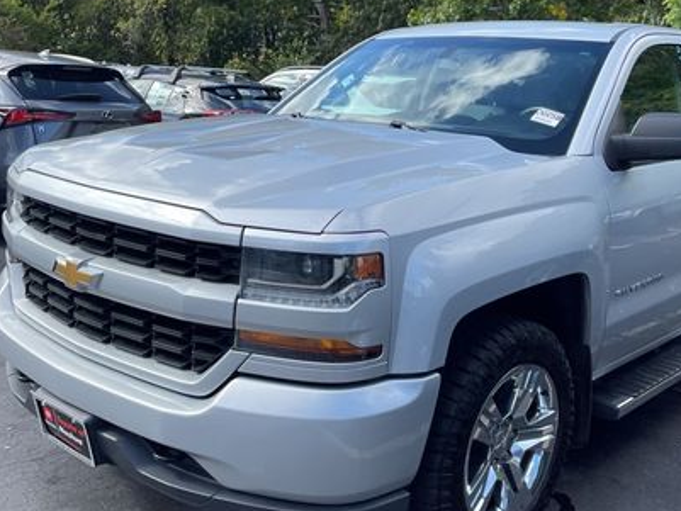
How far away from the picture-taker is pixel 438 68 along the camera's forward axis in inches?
156

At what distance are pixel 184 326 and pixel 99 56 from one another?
28.5 m

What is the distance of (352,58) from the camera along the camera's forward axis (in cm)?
452

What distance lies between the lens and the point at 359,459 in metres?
2.39

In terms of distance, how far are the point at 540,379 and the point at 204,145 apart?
59.4 inches

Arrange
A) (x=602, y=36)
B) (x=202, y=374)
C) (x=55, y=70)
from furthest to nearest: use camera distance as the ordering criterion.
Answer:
1. (x=55, y=70)
2. (x=602, y=36)
3. (x=202, y=374)

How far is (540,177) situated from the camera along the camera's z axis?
3.02m

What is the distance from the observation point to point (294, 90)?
14.9ft

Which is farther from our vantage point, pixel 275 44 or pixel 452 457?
pixel 275 44

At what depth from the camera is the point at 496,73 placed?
3752 millimetres

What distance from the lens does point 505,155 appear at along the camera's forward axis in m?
3.13

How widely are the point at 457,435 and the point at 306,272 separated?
74 centimetres

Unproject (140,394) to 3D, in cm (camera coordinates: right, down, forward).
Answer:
(-61, 42, 267)

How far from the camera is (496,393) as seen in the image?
2907 millimetres

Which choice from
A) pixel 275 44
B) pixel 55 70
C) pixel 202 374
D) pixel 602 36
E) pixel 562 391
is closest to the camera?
pixel 202 374

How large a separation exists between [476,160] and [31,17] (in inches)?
1064

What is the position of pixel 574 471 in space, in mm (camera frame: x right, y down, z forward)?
(1058, 974, 3821)

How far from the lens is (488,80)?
374 cm

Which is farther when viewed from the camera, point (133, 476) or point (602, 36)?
point (602, 36)

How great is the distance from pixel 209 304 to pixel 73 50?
29.0 m

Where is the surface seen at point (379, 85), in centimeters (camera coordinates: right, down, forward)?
(19, -82, 412)

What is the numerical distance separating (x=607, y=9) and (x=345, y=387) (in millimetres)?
19495
